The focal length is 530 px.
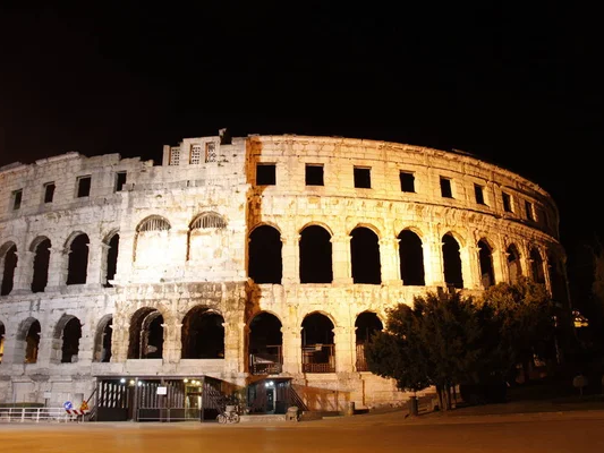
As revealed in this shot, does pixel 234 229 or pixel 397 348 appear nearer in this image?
pixel 397 348

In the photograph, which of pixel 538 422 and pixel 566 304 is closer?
pixel 538 422

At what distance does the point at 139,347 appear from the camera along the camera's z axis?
29020 mm

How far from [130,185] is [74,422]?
12680 mm

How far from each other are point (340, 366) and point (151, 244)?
1184cm

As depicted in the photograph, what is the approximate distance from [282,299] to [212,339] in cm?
1250

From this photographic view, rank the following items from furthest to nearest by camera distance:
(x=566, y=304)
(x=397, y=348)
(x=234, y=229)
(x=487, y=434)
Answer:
(x=566, y=304) → (x=234, y=229) → (x=397, y=348) → (x=487, y=434)

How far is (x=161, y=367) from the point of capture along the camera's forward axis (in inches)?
1017

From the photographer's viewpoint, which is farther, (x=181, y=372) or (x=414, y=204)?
(x=414, y=204)

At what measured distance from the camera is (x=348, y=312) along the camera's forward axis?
2766cm

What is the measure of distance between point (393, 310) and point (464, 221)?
10.4 m

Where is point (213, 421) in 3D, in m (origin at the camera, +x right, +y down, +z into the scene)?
(-3.79, 8.38, 22.51)

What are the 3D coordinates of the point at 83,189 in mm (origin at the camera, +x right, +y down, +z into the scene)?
(-14425, -2430, 34402)

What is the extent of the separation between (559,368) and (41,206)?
3102 cm

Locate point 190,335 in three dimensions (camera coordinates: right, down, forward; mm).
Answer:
(-6203, 6106, 29277)

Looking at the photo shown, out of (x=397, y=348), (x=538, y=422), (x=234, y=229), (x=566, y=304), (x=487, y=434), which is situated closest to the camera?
(x=487, y=434)

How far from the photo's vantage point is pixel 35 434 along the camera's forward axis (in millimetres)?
15912

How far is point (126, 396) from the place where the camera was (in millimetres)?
25018

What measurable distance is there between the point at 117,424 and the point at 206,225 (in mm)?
10883

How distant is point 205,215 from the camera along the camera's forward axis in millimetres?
28208

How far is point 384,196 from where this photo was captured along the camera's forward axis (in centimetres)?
3008

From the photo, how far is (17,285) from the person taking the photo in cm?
3138

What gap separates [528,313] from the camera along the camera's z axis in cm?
2475
